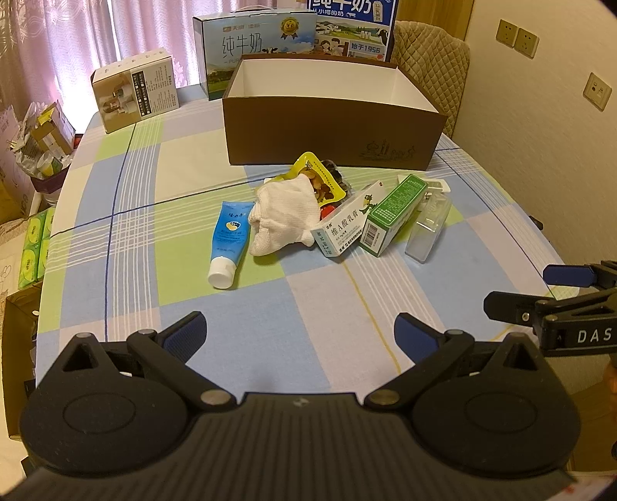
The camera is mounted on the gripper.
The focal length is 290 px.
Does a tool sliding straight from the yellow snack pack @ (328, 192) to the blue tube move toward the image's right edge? no
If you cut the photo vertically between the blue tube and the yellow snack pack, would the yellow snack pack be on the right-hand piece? yes
